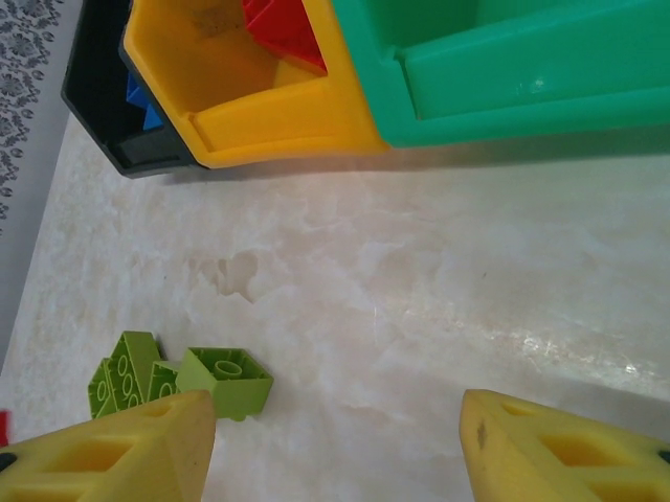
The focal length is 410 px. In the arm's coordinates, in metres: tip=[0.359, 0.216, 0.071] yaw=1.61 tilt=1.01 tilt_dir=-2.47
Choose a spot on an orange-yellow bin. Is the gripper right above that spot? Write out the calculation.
Orange-yellow bin: pixel (243, 105)
Where the gripper would land: (459, 400)
Offset right in the image ≈ -0.059 m
Offset up in the image ≈ 0.117 m
Image right, in the arm's axes = (cos(yaw), sin(yaw)) = (cos(1.61), sin(1.61)) = (-0.039, 0.999)
Image up, in the arm's axes = (-sin(yaw), cos(yaw)) = (-0.999, -0.039)
Move = offset right × image right + offset up × image up = -0.059 × (-0.039, 0.999) + 0.117 × (-0.999, -0.039) = (-0.115, -0.064) m
New position = tip + move = (0.359, 0.216) + (-0.115, -0.064) = (0.244, 0.152) m
Distance to move = √((-0.115)² + (-0.064)²) = 0.132 m
Lined up (within 0.02 m)? 0.132 ≥ 0.02, so no
